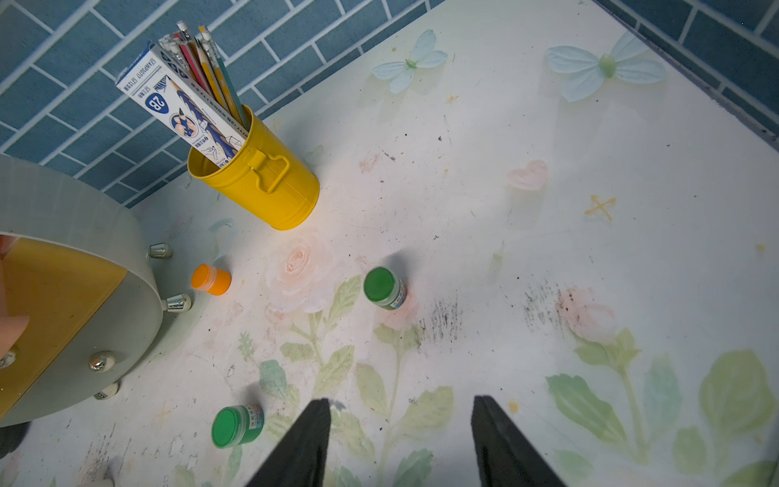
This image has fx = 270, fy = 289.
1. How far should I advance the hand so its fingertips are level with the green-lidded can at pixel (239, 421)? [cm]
about 10.6 centimetres
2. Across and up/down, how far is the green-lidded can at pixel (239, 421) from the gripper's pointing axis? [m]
0.152 metres to the left, 0.169 metres down
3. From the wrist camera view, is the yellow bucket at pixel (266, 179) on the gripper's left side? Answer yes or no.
yes
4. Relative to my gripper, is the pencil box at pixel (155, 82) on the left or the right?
left
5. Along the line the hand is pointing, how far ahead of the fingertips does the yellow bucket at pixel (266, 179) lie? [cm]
about 24.8 centimetres
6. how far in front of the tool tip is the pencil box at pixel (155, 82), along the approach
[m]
about 0.218 metres
